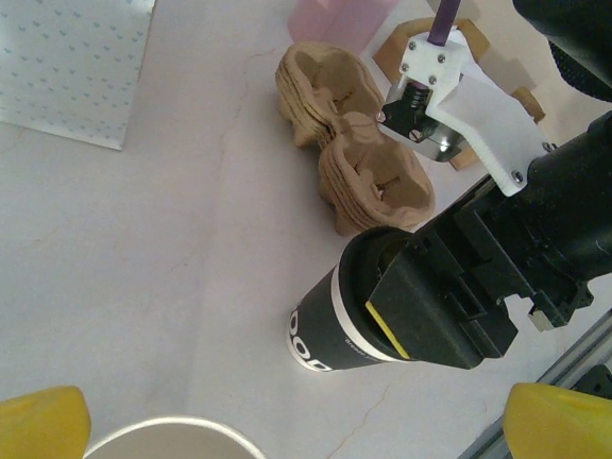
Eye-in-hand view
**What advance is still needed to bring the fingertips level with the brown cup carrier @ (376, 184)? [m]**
0.358 m.

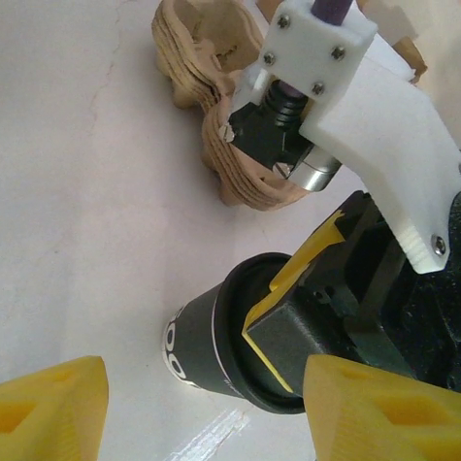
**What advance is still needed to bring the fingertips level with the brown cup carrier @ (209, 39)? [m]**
0.361 m.

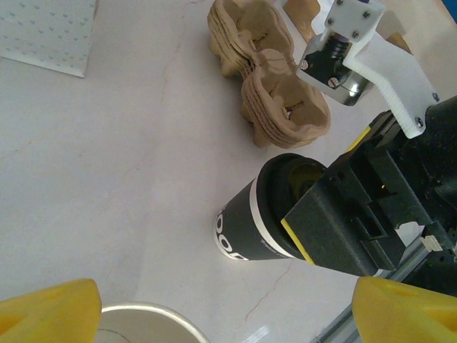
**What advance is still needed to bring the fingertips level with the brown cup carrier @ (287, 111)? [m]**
0.341 m.

